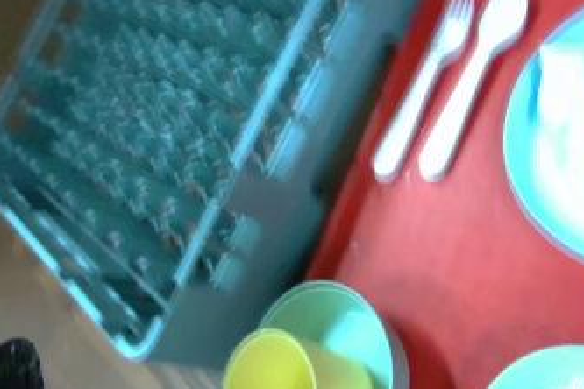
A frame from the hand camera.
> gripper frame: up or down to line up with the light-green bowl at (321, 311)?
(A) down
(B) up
A
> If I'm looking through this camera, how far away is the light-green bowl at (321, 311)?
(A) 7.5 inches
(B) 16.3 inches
B
